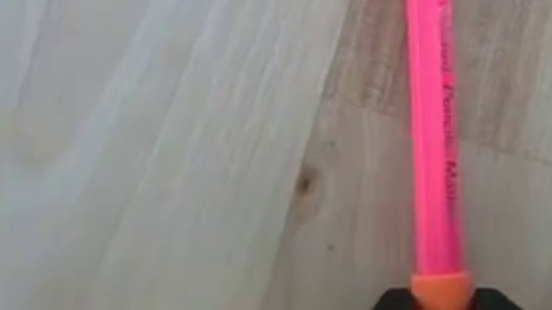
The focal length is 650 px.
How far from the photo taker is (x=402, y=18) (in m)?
0.107

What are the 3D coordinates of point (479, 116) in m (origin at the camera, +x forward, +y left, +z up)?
(0.105, -0.034, 0.007)

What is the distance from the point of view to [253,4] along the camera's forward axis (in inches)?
4.30

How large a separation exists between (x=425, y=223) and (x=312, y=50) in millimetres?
34

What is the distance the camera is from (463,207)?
10.4cm

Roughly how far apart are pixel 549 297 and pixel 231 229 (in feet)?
0.180

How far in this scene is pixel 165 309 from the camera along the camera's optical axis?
107 millimetres

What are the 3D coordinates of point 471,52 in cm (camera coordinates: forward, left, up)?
(10.6, -3.3, 1.7)

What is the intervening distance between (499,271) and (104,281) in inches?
2.56

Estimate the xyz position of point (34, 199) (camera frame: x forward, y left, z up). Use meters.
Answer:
(0.110, 0.038, -0.008)

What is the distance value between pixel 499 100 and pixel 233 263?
5.2 cm

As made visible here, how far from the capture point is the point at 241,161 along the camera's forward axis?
0.353ft

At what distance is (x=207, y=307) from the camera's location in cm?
10.7

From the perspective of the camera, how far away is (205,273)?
0.107 m

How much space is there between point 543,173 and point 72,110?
0.078 m

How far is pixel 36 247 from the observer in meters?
0.109

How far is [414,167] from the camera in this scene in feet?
0.314
